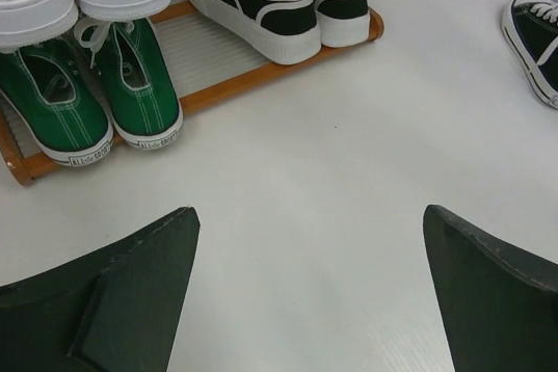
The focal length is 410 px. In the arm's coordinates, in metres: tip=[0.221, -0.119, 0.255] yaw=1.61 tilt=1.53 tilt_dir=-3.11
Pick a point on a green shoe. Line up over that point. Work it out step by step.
Green shoe: at (38, 80)
Going straight down, the gripper lands at: (277, 363)
Offset right in the image ≈ -0.238 m
Offset up in the image ≈ 0.214 m
Image right, in the arm's axes = (cos(yaw), sin(yaw)) = (cos(1.61), sin(1.61)) = (-0.039, 0.999)
Image up, in the arm's axes = (-sin(yaw), cos(yaw)) = (-0.999, -0.039)
Move = offset right × image right + offset up × image up = -0.238 × (-0.039, 0.999) + 0.214 × (-0.999, -0.039) = (-0.205, -0.246) m
Goal = tip + move = (0.221, -0.119) + (-0.205, -0.246) = (0.016, -0.365) m
Distance to move = √((-0.205)² + (-0.246)²) = 0.320 m
Lined up already (within 0.02 m)? 0.320 ≥ 0.02, so no
